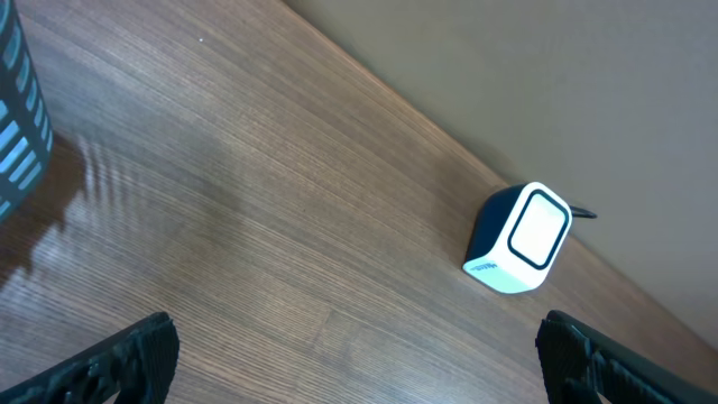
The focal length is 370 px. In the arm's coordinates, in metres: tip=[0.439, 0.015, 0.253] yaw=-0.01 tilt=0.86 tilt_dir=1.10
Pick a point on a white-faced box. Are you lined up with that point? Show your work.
White-faced box: pixel (522, 226)
Where the gripper would land if lowered straight down: (220, 315)
Offset right in the picture ≈ 0.313 m
Offset up in the picture ≈ 0.102 m
Picture right, in the arm's axes = (cos(yaw), sin(yaw)) = (cos(-0.01), sin(-0.01)) = (1.000, -0.010)
Picture up, in the arm's axes = (-sin(yaw), cos(yaw)) = (0.010, 1.000)
Move = offset right × picture right + offset up × picture up = 0.313 × (1.000, -0.010) + 0.102 × (0.010, 1.000) = (0.314, 0.099) m
Target = tip + move = (0.439, 0.015) + (0.314, 0.099) = (0.753, 0.114) m
Distance to move = √(0.314² + 0.099²) = 0.329 m
Lined up (within 0.02 m)? 0.329 ≥ 0.02, so no
